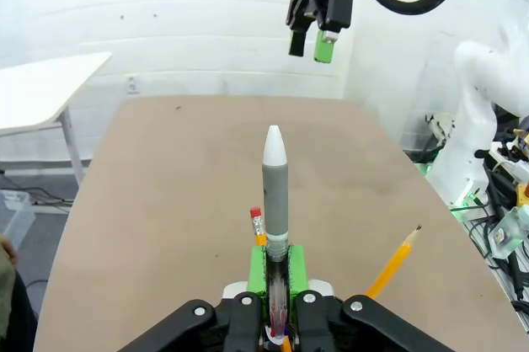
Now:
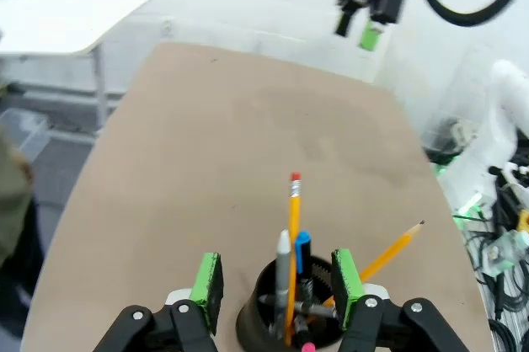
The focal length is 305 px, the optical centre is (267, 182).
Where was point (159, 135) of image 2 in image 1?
[133, 193]
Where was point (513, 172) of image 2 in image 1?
[499, 150]
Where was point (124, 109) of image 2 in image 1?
[95, 173]
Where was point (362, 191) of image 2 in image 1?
[351, 208]
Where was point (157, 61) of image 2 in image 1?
[122, 119]
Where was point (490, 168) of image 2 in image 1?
[476, 153]
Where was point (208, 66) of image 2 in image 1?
[173, 115]
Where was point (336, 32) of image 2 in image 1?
[291, 52]
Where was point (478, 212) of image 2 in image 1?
[474, 199]
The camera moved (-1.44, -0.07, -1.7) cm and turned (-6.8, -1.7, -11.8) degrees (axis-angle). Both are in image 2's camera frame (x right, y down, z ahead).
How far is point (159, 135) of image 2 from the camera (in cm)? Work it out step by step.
In image 1: (133, 193)
Lens distortion: too large to triangulate
Estimated depth ≈ 42.5 cm
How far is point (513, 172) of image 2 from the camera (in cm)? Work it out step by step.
In image 1: (499, 150)
Lens distortion: too large to triangulate
Estimated depth ≈ 84.7 cm
